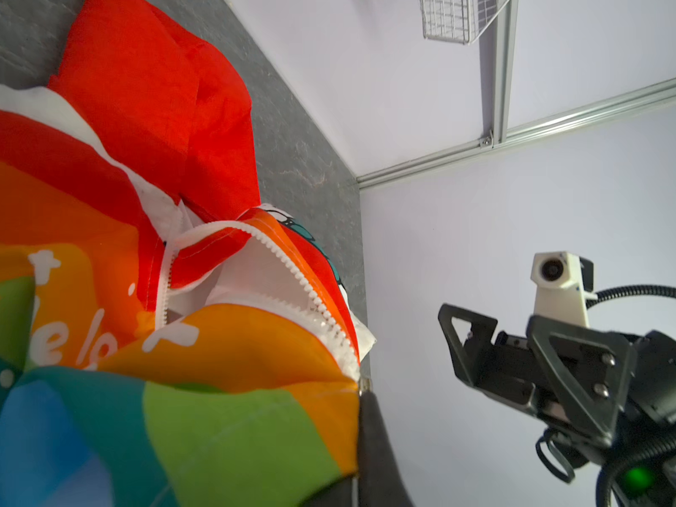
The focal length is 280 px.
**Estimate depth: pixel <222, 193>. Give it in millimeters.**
316 millimeters

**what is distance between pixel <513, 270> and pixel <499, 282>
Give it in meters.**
0.040 meters

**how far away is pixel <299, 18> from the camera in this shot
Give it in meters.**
0.470 meters

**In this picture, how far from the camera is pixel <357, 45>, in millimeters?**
515 millimeters

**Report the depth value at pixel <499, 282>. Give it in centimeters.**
66.4 centimeters

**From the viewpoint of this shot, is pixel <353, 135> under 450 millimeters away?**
no

